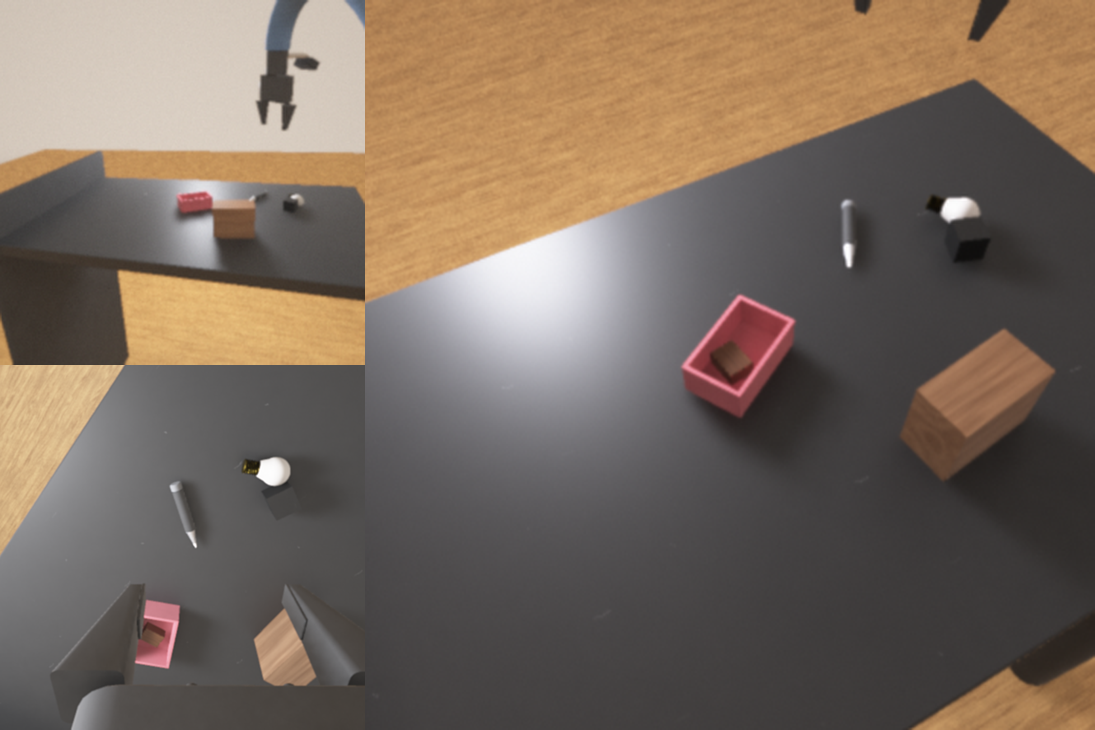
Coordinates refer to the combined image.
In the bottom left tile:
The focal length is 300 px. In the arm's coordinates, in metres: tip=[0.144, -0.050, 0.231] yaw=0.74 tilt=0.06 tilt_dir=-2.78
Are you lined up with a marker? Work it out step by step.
Marker: at (184, 510)
Going straight down, the gripper lands at: (204, 488)
Gap right in the image ≈ -0.023 m
Gap up in the image ≈ -0.024 m
Image right, in the arm's axes = (cos(yaw), sin(yaw)) = (cos(0.74), sin(0.74)) = (0.738, 0.674)
Image up, in the arm's axes = (-sin(yaw), cos(yaw)) = (-0.674, 0.738)
Move = gap right × image right + gap up × image up = -0.023 × (0.738, 0.674) + (-0.024) × (-0.674, 0.738) = (-0.001, -0.033) m
Goal = tip + move = (0.144, -0.050) + (-0.001, -0.033) = (0.143, -0.083) m
Distance to move = √((-0.001)² + (-0.033)²) = 0.033 m
Lined up (within 0.02 m)? 0.033 ≥ 0.02, so no
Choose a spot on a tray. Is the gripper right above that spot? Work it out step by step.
Tray: at (161, 650)
Going straight down, the gripper lands at: (204, 488)
Gap right in the image ≈ -0.055 m
Gap up in the image ≈ -0.260 m
Image right, in the arm's axes = (cos(yaw), sin(yaw)) = (cos(0.74), sin(0.74)) = (0.738, 0.674)
Image up, in the arm's axes = (-sin(yaw), cos(yaw)) = (-0.674, 0.738)
Move = gap right × image right + gap up × image up = -0.055 × (0.738, 0.674) + (-0.260) × (-0.674, 0.738) = (0.135, -0.229) m
Goal = tip + move = (0.144, -0.050) + (0.135, -0.229) = (0.279, -0.279) m
Distance to move = √(0.135² + (-0.229)²) = 0.266 m
Lined up (within 0.02 m)? 0.266 ≥ 0.02, so no
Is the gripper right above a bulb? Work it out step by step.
Bulb: at (268, 470)
Going straight down, the gripper lands at: (204, 488)
Gap right in the image ≈ 0.066 m
Gap up in the image ≈ 0.029 m
Image right, in the arm's axes = (cos(yaw), sin(yaw)) = (cos(0.74), sin(0.74)) = (0.738, 0.674)
Image up, in the arm's axes = (-sin(yaw), cos(yaw)) = (-0.674, 0.738)
Move = gap right × image right + gap up × image up = 0.066 × (0.738, 0.674) + 0.029 × (-0.674, 0.738) = (0.029, 0.066) m
Goal = tip + move = (0.144, -0.050) + (0.029, 0.066) = (0.173, 0.016) m
Distance to move = √(0.029² + 0.066²) = 0.072 m
Lined up (within 0.02 m)? 0.072 ≥ 0.02, so no
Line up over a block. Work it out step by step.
Block: at (283, 653)
Going straight down, the gripper lands at: (204, 488)
Gap right in the image ≈ 0.107 m
Gap up in the image ≈ -0.198 m
Image right, in the arm's axes = (cos(yaw), sin(yaw)) = (cos(0.74), sin(0.74)) = (0.738, 0.674)
Image up, in the arm's axes = (-sin(yaw), cos(yaw)) = (-0.674, 0.738)
Move = gap right × image right + gap up × image up = 0.107 × (0.738, 0.674) + (-0.198) × (-0.674, 0.738) = (0.212, -0.074) m
Goal = tip + move = (0.144, -0.050) + (0.212, -0.074) = (0.356, -0.124) m
Distance to move = √(0.212² + (-0.074)²) = 0.225 m
Already lined up (within 0.02 m)? 0.225 ≥ 0.02, so no
